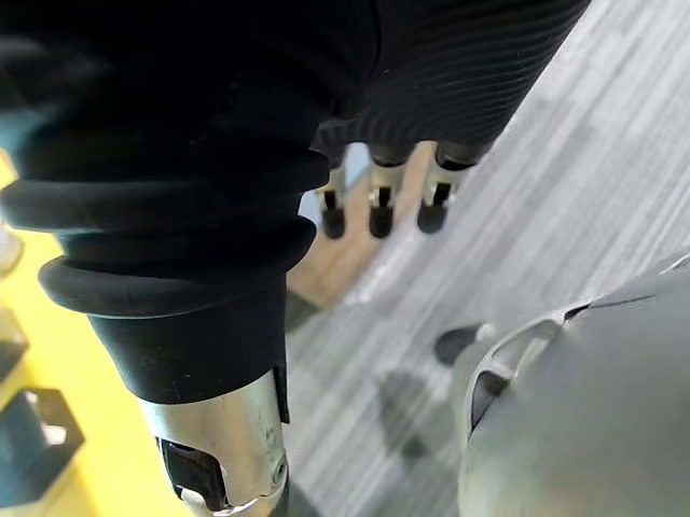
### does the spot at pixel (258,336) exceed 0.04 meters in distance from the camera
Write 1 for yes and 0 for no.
1

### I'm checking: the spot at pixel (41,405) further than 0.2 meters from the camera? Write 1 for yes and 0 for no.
1

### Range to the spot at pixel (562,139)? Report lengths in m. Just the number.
0.574

